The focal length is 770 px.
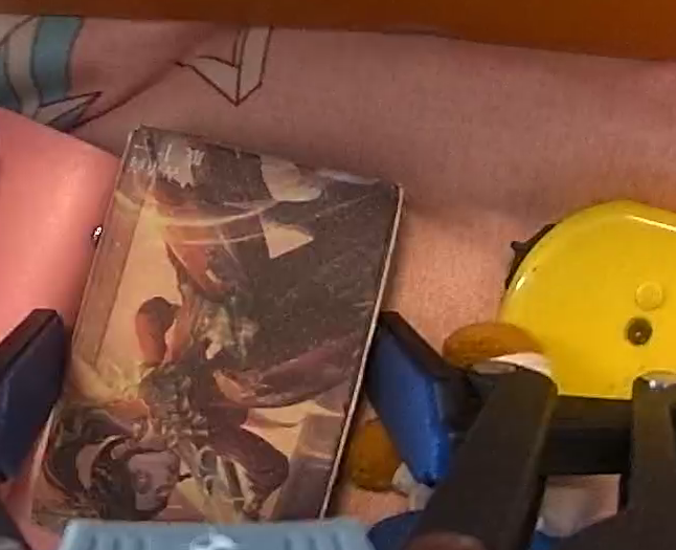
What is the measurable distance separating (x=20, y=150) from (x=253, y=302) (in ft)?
0.234

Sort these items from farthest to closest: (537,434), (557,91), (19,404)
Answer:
(557,91)
(19,404)
(537,434)

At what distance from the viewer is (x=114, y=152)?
6.99 inches

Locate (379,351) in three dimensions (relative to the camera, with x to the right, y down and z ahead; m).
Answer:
(0.007, 0.013, 0.131)

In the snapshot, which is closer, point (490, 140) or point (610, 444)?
point (610, 444)

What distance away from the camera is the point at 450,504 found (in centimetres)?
7.0

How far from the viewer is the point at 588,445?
0.304ft

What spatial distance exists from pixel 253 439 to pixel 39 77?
108 millimetres

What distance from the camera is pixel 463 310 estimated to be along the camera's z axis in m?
0.153

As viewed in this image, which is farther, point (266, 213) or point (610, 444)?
point (266, 213)

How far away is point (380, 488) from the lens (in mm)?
137

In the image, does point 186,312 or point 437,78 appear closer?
point 186,312

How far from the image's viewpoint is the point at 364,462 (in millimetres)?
135

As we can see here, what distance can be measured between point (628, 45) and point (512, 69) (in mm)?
25

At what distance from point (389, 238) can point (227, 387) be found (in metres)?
0.038

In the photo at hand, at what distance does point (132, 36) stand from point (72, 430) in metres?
0.094

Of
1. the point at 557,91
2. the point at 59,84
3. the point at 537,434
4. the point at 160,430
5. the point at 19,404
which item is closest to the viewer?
the point at 537,434

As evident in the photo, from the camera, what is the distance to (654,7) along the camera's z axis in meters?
0.128

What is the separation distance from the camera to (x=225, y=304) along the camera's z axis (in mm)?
136

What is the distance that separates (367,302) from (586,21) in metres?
0.067

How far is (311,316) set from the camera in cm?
13.4

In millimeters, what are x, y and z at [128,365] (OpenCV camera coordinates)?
(-37, 17, 137)

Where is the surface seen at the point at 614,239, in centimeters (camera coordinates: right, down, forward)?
(5.1, -0.5, 13.8)
